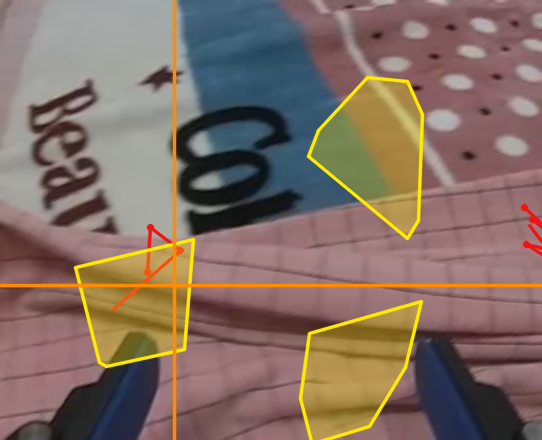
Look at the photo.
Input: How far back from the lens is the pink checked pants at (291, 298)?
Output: 6.8 inches
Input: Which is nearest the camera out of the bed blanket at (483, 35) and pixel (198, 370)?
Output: pixel (198, 370)
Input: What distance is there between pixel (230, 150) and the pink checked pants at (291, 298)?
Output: 4.6 inches
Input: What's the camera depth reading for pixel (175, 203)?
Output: 9.6 inches
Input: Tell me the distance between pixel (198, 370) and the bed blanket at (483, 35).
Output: 11.8 inches
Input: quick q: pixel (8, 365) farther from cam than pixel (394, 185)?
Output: no
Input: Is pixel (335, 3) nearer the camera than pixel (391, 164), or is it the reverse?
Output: pixel (391, 164)
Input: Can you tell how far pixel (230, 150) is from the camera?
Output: 10.3 inches
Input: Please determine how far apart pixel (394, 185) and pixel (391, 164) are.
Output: 0.6 inches
